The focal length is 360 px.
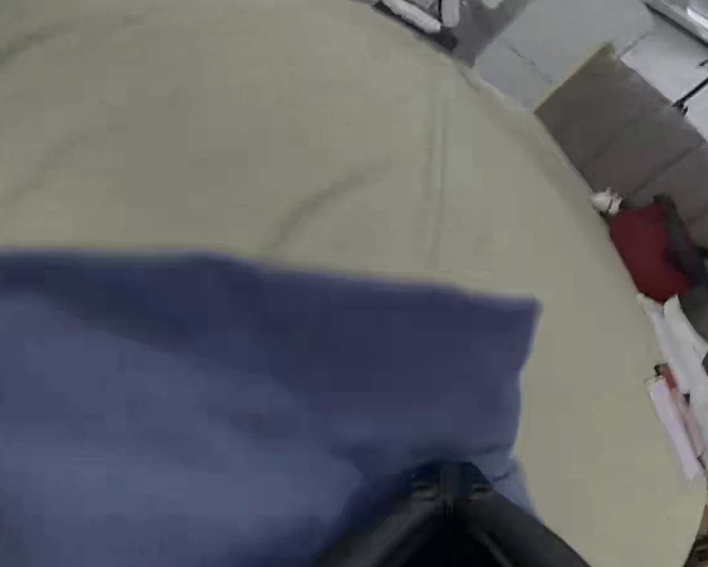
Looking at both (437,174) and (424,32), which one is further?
(424,32)

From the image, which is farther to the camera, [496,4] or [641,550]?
[496,4]

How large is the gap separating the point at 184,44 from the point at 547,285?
36.7cm

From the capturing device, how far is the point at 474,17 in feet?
8.873

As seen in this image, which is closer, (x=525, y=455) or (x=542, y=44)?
(x=525, y=455)

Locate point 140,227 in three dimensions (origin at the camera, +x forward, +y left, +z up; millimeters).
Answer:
(134, 88, 23)

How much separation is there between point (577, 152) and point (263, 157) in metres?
0.981

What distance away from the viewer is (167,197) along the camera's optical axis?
14.9 centimetres

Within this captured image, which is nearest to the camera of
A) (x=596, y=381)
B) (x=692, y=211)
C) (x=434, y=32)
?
(x=596, y=381)

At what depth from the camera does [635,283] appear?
540 mm

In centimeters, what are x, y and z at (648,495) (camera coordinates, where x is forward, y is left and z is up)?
(18.9, -22.9, -17.6)

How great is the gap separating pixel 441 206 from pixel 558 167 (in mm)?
571

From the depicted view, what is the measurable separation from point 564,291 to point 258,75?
1.084ft

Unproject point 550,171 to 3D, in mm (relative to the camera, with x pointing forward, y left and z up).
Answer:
(582, -350, 216)

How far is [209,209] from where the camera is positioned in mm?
157

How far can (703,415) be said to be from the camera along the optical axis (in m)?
0.364

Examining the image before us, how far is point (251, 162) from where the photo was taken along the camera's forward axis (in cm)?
18.9

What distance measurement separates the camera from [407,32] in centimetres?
66.8

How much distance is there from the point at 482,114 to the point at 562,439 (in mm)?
540

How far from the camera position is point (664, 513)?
0.187 m

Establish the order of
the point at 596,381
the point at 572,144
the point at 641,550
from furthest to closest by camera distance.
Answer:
the point at 572,144
the point at 596,381
the point at 641,550

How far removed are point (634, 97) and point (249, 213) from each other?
1.053m

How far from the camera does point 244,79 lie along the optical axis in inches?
9.26
